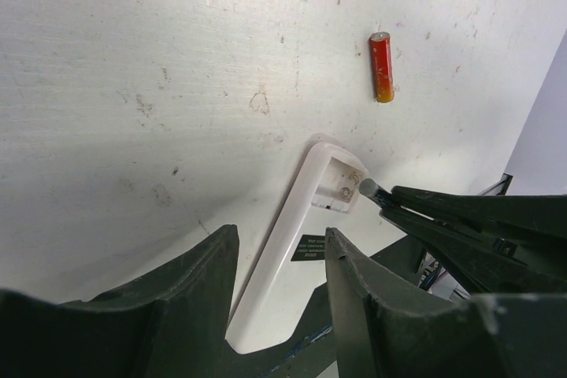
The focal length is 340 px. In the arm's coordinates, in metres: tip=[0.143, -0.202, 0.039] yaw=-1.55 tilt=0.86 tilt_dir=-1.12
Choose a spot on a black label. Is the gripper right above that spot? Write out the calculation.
Black label: pixel (309, 252)
Spot straight below the gripper: (235, 203)
Error right in the image ≈ 0.036 m
Error up in the image ≈ -0.045 m
Image right, in the arm's axes = (cos(yaw), sin(yaw)) = (cos(-1.55), sin(-1.55)) = (0.021, -1.000)
Image up, in the arm's axes = (-sin(yaw), cos(yaw)) = (1.000, 0.021)
Move = error right × image right + error up × image up = 0.036 × (0.021, -1.000) + (-0.045) × (1.000, 0.021) = (-0.044, -0.037) m
Target = tip + move = (0.143, -0.202) + (-0.044, -0.037) = (0.099, -0.239) m
Distance to move = √((-0.044)² + (-0.037)²) = 0.057 m
Lined up (within 0.02 m)? 0.057 ≥ 0.02, so no
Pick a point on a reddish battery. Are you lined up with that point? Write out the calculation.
Reddish battery: pixel (379, 41)
Spot straight below the gripper: (235, 203)
Error right in the image ≈ 0.099 m
Error up in the image ≈ 0.065 m
Image right, in the arm's axes = (cos(yaw), sin(yaw)) = (cos(-1.55), sin(-1.55)) = (0.021, -1.000)
Image up, in the arm's axes = (-sin(yaw), cos(yaw)) = (1.000, 0.021)
Move = error right × image right + error up × image up = 0.099 × (0.021, -1.000) + 0.065 × (1.000, 0.021) = (0.067, -0.098) m
Target = tip + move = (0.143, -0.202) + (0.067, -0.098) = (0.210, -0.300) m
Distance to move = √(0.067² + (-0.098)²) = 0.119 m
Lined up (within 0.02 m)? 0.119 ≥ 0.02, so no
